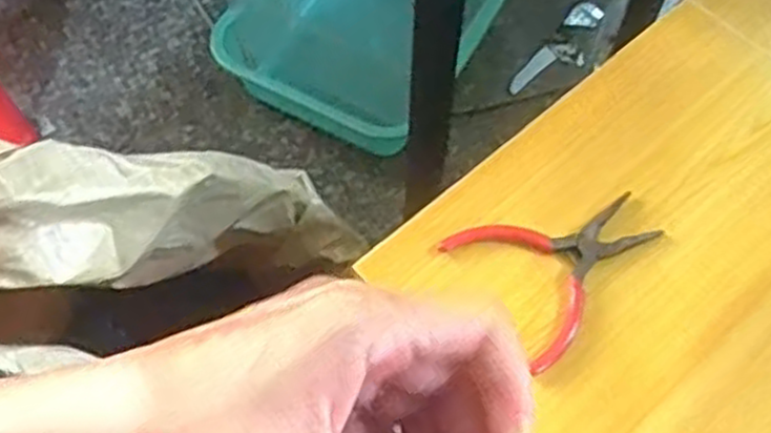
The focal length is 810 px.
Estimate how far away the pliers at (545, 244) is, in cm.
44.7
